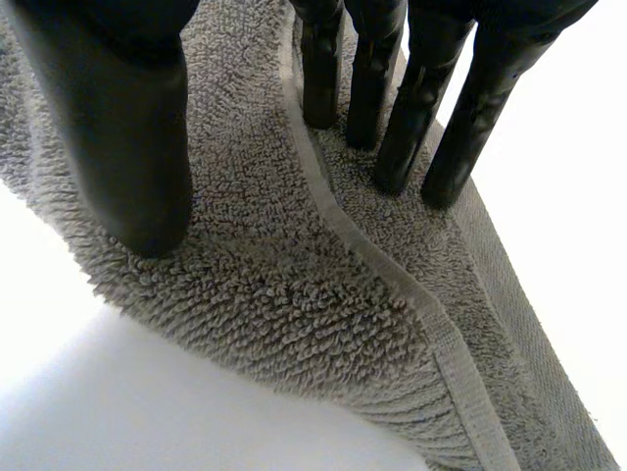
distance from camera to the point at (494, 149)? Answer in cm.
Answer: 21 cm
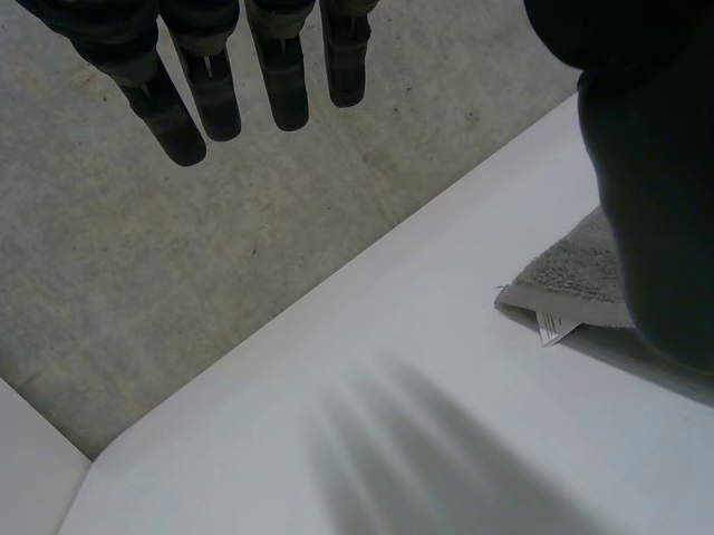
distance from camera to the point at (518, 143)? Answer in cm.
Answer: 71 cm
